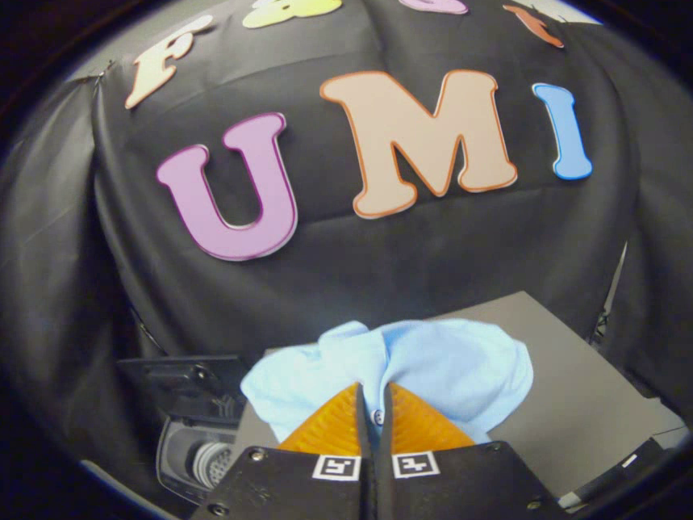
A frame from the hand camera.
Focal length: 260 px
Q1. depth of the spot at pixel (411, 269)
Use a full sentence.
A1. In camera coordinates, the spot at pixel (411, 269) has a depth of 52.6 centimeters.

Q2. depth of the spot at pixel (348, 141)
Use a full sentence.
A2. In camera coordinates, the spot at pixel (348, 141) has a depth of 42.0 centimeters.

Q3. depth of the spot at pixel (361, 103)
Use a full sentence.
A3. In camera coordinates, the spot at pixel (361, 103) has a depth of 38.4 centimeters.

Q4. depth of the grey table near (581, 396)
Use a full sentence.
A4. In camera coordinates, the grey table near (581, 396) has a depth of 12.1 centimeters.

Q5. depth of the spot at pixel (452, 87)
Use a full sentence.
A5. In camera coordinates, the spot at pixel (452, 87) has a depth of 35.4 centimeters.

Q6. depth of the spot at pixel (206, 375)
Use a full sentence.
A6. In camera coordinates, the spot at pixel (206, 375) has a depth of 35.5 centimeters.

